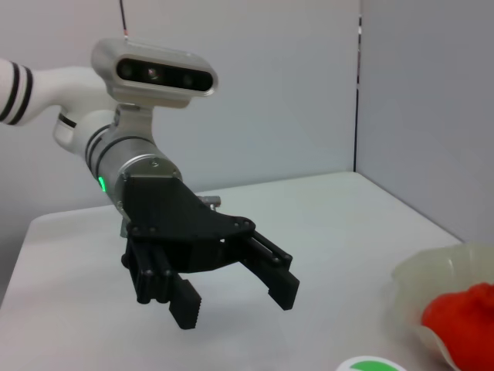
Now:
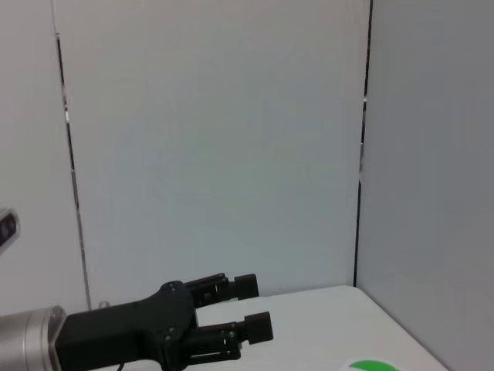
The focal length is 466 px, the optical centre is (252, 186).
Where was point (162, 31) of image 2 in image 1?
out of view
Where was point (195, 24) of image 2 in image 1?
out of view
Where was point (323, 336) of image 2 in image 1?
[330, 202]
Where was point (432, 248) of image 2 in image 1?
[413, 127]
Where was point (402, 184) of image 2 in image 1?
[391, 81]
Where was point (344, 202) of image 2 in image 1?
[347, 104]
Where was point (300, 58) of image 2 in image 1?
out of view
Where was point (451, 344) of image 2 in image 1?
[426, 197]
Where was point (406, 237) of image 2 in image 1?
[394, 123]
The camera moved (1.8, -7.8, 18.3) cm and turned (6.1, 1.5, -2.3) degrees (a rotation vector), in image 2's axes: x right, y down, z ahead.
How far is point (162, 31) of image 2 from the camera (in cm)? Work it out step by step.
Same point in image 1: out of view, so can't triangulate
Estimated depth ≈ 58.3 cm
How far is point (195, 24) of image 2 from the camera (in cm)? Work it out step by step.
Same point in image 1: out of view, so can't triangulate
Estimated depth ≈ 59.2 cm
